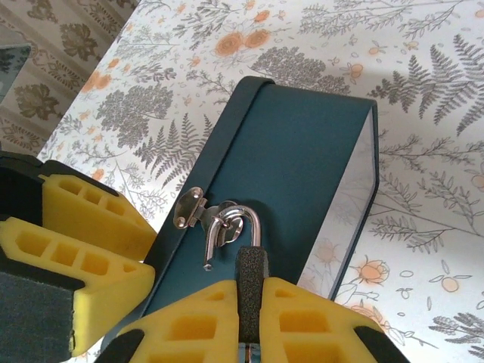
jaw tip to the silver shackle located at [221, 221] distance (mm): 44
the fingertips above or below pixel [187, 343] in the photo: above
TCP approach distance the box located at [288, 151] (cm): 6.2
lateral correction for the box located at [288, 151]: right
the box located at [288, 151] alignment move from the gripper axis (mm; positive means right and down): (20, -25)
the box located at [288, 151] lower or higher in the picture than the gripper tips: higher
